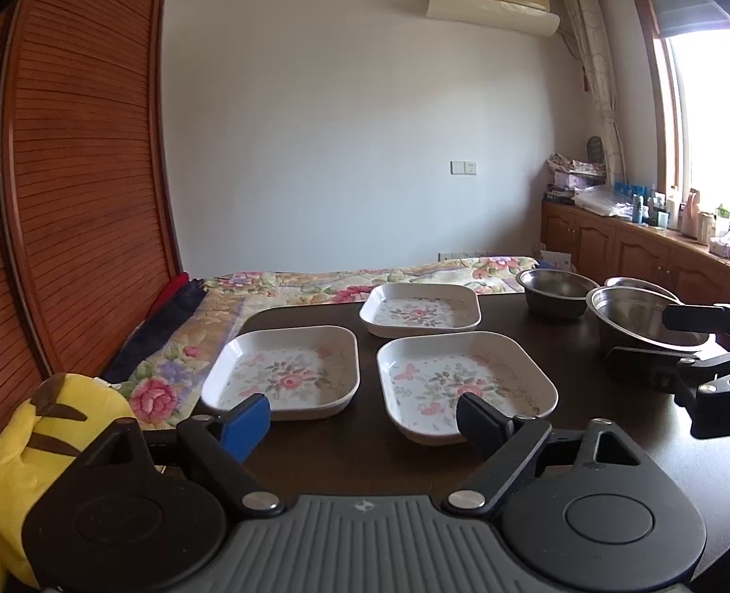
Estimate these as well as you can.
Q1. Need the farther of the point at (498,288) and the point at (480,298) from the camera. Answer in a sentence.
A1. The point at (498,288) is further away.

Q2. Point to a dark table, then give the depth in m.
A2. (362,461), 0.235 m

Q3. Do you see a wall anywhere? (yes/no)
A3. yes

